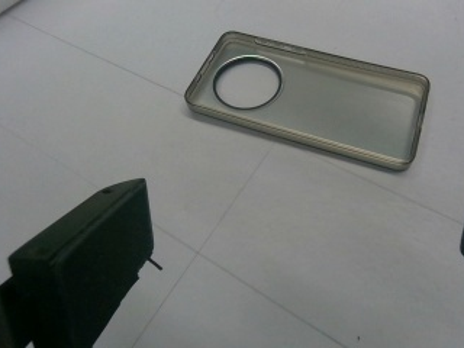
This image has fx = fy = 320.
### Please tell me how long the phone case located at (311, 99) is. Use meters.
About 0.175 m, I think.

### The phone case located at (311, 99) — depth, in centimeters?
23.8 cm from the camera.

